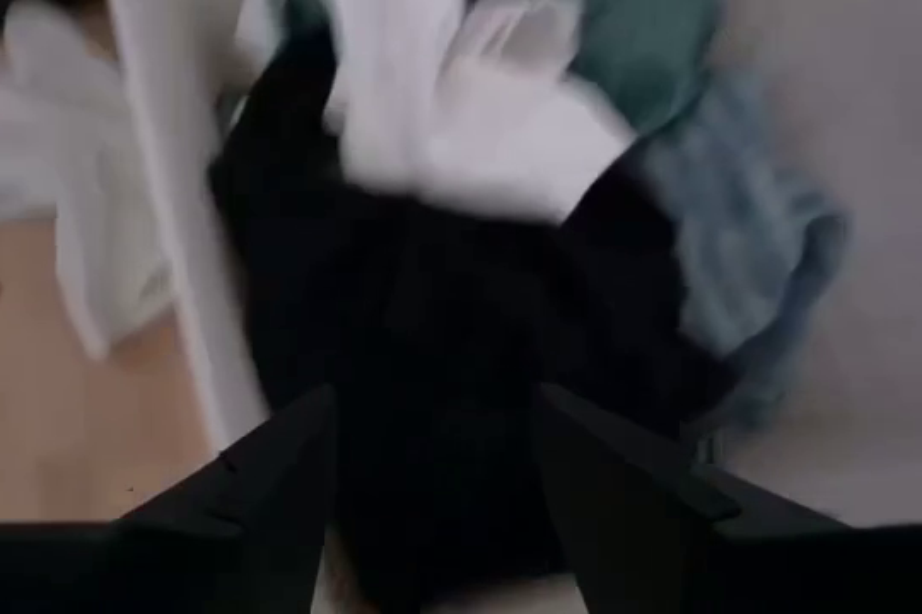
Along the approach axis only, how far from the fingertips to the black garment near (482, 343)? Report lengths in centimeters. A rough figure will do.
8
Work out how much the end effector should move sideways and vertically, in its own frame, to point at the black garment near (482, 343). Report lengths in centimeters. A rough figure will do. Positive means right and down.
[2, 2]
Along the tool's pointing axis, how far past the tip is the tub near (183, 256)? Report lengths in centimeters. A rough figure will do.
8
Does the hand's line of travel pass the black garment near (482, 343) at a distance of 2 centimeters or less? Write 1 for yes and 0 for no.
0
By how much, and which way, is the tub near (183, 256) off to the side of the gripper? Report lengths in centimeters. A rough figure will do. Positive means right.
-8
